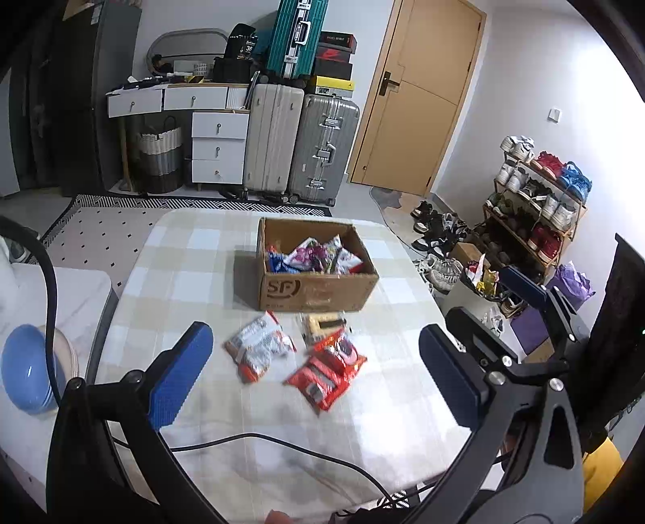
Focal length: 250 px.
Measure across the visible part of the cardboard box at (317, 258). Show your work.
Actual size ≈ 20.5 cm
Opposite edges: (316, 311), (319, 221)
Apparent size = √((319 - 316)² + (311 - 221)²) = 90 px
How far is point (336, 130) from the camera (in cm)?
153.9
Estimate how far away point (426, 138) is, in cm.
229.8
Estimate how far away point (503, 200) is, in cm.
160.3
